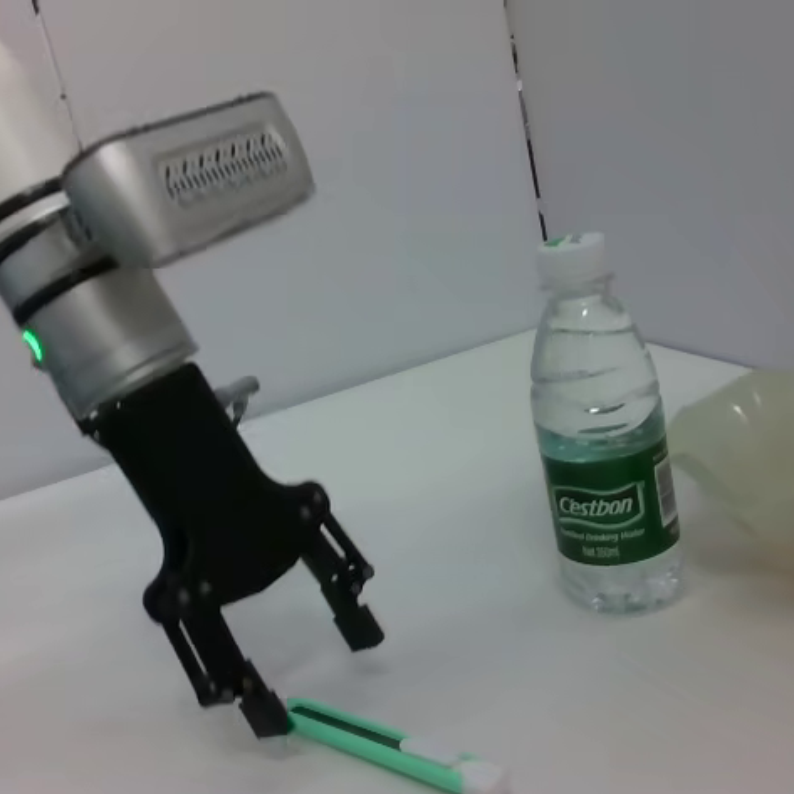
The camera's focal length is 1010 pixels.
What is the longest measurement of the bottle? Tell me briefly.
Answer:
17.9 cm.
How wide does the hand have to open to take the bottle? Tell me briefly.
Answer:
About 5.9 cm, judging by the image.
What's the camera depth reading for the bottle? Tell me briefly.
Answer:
Around 45.6 cm.
